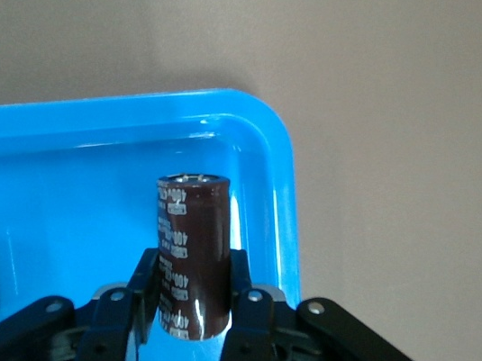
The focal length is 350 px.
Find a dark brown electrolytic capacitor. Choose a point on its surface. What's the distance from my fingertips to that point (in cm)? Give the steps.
Where the fingertips would meet: pixel (194, 281), depth ≈ 16.4 cm
Dark brown electrolytic capacitor: pixel (192, 257), depth ≈ 12.9 cm
Ahead = object depth − fingertip depth = 12.9 − 16.4 = -3.5 cm
Right of the fingertips ≈ 0.1 cm
Down from the fingertips ≈ -2.2 cm
Straight-line distance = √(ahead² + right² + down²) = √((-3.5)² + 0.1² + (-2.2)²) = 4.1 cm
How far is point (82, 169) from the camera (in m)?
0.19
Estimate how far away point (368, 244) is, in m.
0.22
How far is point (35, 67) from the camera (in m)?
0.18
